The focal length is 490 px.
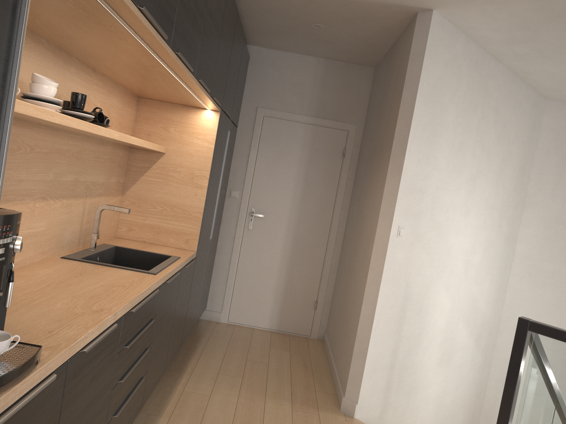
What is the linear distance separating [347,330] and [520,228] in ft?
7.46

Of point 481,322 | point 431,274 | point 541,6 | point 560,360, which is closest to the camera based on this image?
point 560,360

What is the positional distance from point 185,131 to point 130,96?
433 mm

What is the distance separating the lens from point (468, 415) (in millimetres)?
4643

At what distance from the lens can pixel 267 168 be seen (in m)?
4.75

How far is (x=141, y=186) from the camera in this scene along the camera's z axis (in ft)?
11.6

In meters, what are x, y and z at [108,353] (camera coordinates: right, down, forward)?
(-0.66, 0.53, 1.86)

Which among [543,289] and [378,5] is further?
[543,289]

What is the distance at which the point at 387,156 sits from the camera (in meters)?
3.34

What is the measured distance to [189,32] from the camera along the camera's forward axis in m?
2.22

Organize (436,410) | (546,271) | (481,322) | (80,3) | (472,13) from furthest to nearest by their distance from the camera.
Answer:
(546,271), (481,322), (436,410), (472,13), (80,3)

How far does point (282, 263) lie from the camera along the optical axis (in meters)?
4.80

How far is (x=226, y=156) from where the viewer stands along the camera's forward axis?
170 inches

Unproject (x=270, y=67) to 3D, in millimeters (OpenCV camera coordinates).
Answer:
(-119, -1386, 4700)

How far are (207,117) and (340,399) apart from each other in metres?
2.19

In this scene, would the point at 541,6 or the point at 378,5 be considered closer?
the point at 541,6

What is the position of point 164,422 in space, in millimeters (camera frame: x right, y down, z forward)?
(-667, 1189, 2771)

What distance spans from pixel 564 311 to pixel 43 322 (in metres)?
4.82

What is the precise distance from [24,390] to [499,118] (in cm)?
392

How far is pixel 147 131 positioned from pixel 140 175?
1.05 ft

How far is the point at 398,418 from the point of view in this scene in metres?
3.67

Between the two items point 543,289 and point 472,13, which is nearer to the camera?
point 472,13

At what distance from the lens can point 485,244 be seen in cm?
426
